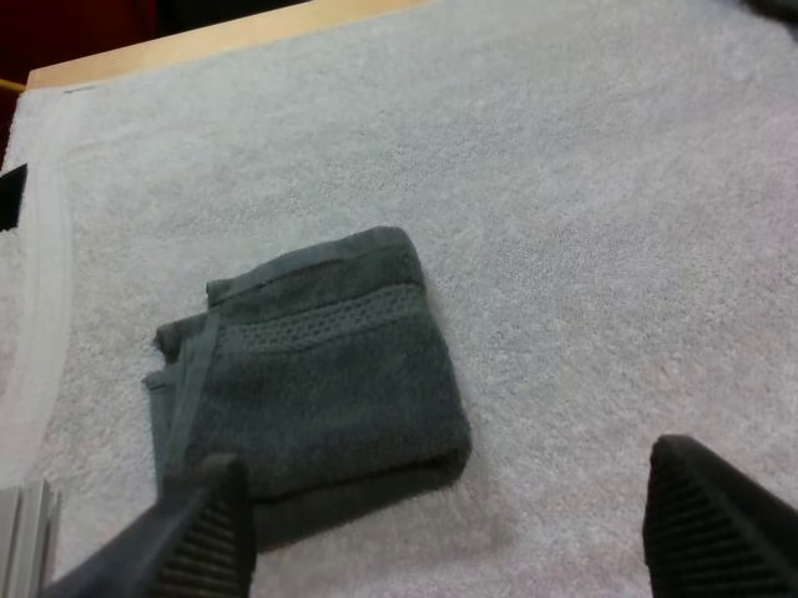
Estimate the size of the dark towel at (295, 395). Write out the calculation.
Real size ≈ 14.8 cm
Endpoints: (155, 439), (445, 348)
Size in the image = √((445 − 155)² + (439 − 348)²) = 304 px
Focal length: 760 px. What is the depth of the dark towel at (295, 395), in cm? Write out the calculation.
Distance = focal length × real size ÷ size in the image = 760 × 14.8 ÷ 304 = 37.0 cm
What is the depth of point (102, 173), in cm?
55.8
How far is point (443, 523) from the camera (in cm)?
34.2
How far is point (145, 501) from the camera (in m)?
0.37
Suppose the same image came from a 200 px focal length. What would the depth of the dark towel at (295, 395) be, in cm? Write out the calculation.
Distance = focal length × real size ÷ size in the image = 200 × 14.8 ÷ 304 = 9.7 cm
